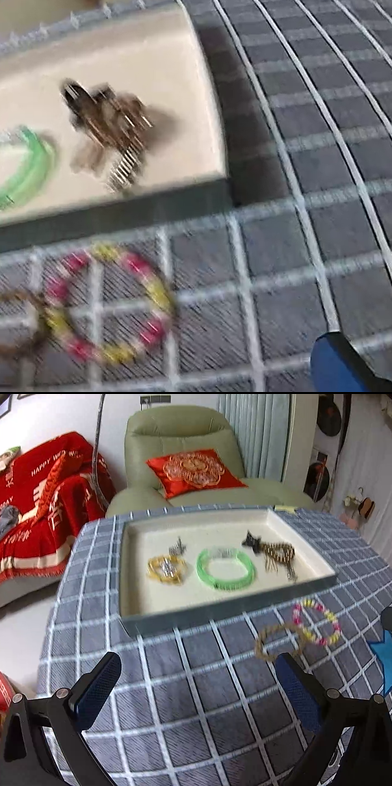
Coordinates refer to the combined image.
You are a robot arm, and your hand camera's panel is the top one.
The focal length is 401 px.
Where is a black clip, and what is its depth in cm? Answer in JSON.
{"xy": [110, 122], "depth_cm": 26.6}
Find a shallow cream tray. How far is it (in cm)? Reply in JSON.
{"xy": [48, 235], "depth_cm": 22.9}
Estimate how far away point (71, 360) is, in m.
0.196
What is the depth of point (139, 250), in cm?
22.2
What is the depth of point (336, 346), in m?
0.093
